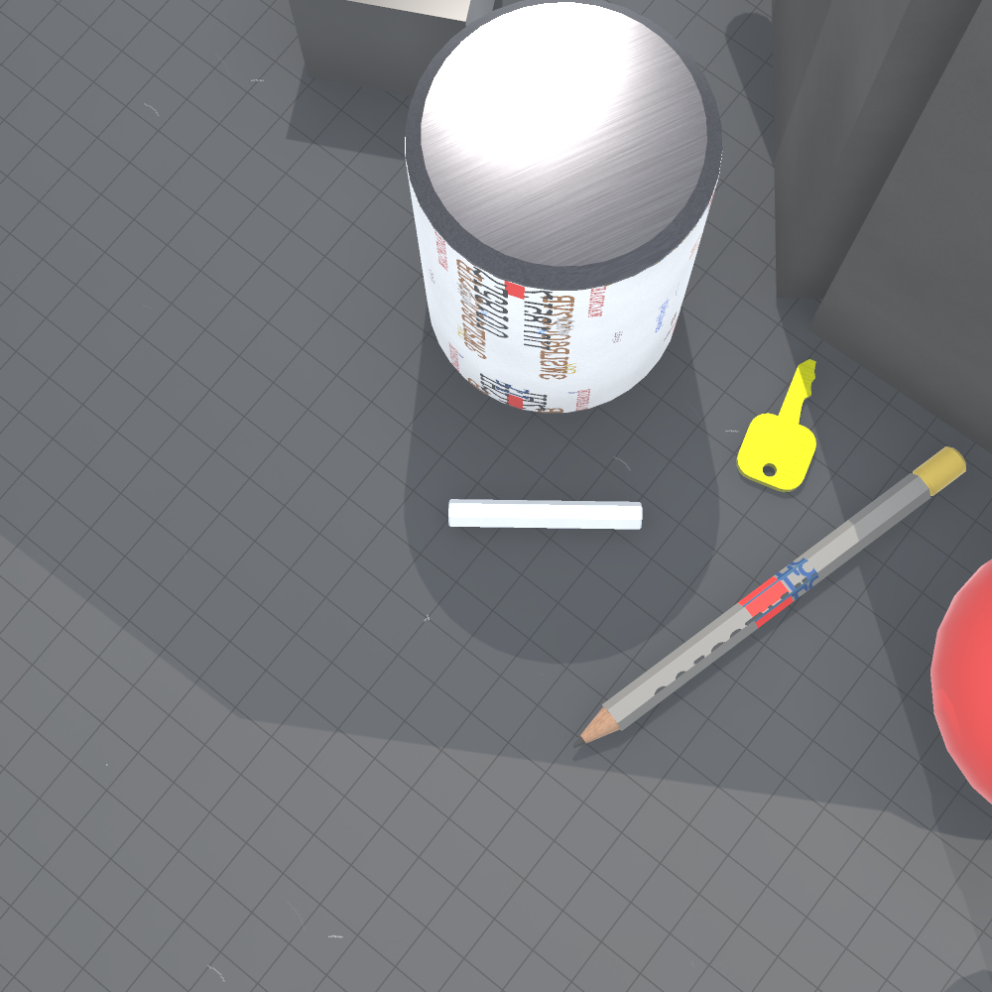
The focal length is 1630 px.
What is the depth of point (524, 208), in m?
0.371
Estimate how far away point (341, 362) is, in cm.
47.8
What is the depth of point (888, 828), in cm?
44.6
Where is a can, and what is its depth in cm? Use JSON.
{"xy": [559, 197], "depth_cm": 37.1}
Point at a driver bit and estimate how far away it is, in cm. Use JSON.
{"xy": [545, 514], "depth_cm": 46.0}
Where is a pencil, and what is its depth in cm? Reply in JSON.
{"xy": [775, 594], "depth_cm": 45.3}
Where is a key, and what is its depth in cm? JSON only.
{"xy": [781, 438], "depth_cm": 46.8}
